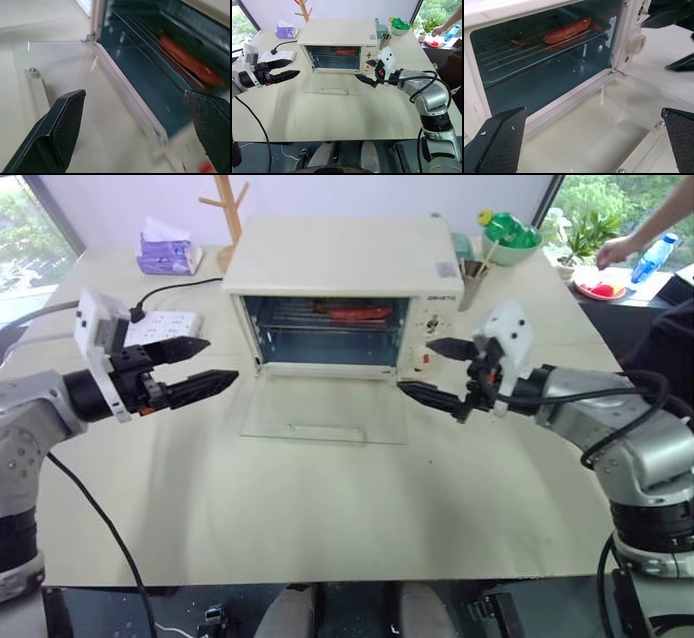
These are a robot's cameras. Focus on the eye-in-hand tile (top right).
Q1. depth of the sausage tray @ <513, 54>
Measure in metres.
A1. Maybe 0.285 metres.

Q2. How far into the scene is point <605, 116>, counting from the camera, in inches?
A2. It's 12.9 inches away.

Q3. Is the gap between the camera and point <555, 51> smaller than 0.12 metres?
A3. No

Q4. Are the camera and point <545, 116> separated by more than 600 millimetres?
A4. No

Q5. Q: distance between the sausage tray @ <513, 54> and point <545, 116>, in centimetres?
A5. About 9.9 centimetres.

